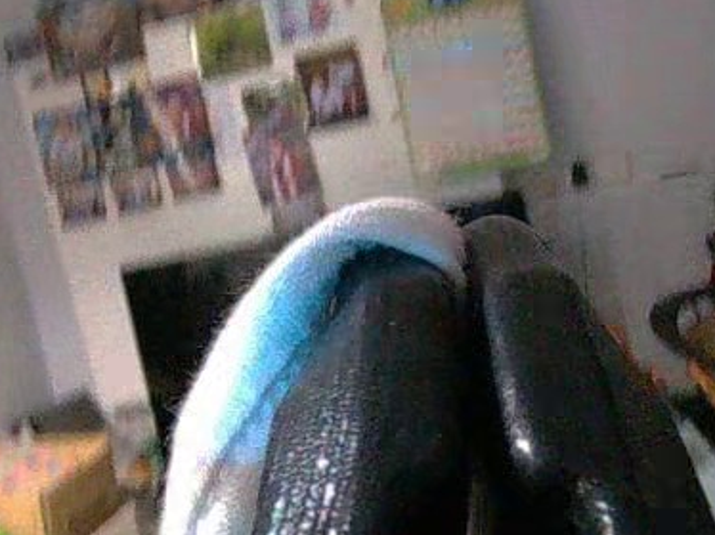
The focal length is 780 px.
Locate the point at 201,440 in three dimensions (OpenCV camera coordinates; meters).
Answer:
(-0.015, 0.017, 0.078)

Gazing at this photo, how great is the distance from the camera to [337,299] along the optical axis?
7.7 cm

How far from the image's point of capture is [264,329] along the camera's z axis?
0.077 m

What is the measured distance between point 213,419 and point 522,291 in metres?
0.033

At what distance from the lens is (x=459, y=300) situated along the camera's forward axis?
0.076m

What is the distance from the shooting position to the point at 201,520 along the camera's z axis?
0.073m

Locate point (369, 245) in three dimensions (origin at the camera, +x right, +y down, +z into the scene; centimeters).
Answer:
(0.1, -0.2, 8.0)

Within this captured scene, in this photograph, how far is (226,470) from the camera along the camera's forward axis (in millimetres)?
74

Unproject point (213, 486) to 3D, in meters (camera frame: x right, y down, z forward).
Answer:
(-0.014, 0.020, 0.074)

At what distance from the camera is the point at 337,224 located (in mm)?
83

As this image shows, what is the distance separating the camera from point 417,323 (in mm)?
69

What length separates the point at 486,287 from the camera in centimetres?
7.7

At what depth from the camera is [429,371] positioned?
0.064m
